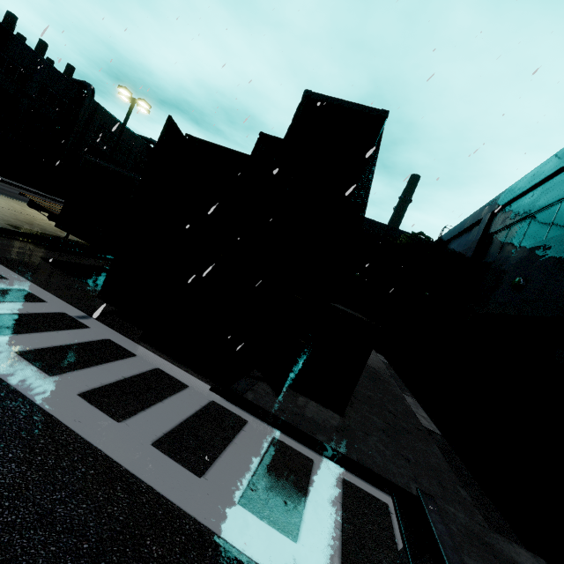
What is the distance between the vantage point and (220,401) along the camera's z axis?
580cm

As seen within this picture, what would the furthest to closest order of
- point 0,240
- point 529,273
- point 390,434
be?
point 0,240 → point 529,273 → point 390,434

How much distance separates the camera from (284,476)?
4426 millimetres

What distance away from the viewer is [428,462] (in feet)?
21.8

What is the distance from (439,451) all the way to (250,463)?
600cm

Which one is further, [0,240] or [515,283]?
[0,240]

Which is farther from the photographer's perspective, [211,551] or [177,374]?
[177,374]

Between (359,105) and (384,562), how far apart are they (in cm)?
963

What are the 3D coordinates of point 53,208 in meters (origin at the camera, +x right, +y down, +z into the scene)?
(-9.79, -3.15, 12.07)

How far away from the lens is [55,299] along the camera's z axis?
7.18 m

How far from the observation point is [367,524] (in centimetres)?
418

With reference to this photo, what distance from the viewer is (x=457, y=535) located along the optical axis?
440 centimetres

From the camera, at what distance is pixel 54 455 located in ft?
10.3

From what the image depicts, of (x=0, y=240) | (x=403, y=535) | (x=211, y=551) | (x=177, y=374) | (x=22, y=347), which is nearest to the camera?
(x=211, y=551)

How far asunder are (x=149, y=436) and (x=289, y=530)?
2231mm

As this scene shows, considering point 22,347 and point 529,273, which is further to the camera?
point 529,273

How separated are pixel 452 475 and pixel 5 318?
10.0 m

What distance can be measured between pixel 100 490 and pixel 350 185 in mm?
13420

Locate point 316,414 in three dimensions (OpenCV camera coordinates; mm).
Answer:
(810, 3085, 6559)

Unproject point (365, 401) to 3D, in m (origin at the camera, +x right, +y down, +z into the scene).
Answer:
(2.70, 3.88, 9.16)

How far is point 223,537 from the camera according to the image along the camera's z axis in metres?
3.07

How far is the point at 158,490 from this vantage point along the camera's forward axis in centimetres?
327

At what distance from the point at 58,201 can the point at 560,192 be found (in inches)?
1894
